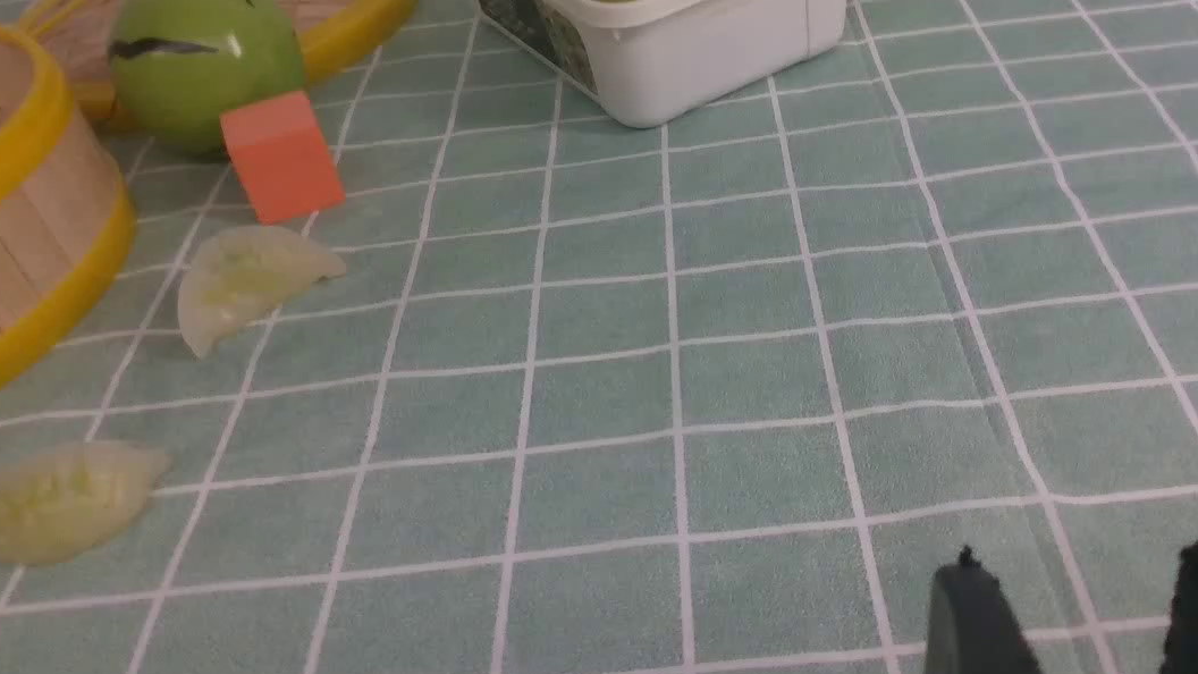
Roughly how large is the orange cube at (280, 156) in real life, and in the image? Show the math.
Physical span ~ 4.7 cm
Opposite edges: (259, 102), (304, 215)
Span in pixels = sqrt((304 - 259)**2 + (215 - 102)**2) = 122 px
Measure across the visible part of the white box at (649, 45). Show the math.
Physical span ~ 14.6 cm
Opposite edges: (521, 45), (834, 45)
Span in pixels = 834 - 521 = 313 px
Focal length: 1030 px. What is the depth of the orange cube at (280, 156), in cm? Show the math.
Depth = focal length * physical span / span in pixels = 1030 * 4.7 / 122 = 39.7 cm
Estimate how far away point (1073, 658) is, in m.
0.240
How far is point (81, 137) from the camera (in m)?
0.398
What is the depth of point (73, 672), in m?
0.274
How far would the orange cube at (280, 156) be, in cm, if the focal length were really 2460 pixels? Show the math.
Depth = focal length * physical span / span in pixels = 2460 * 4.7 / 122 = 94.8 cm
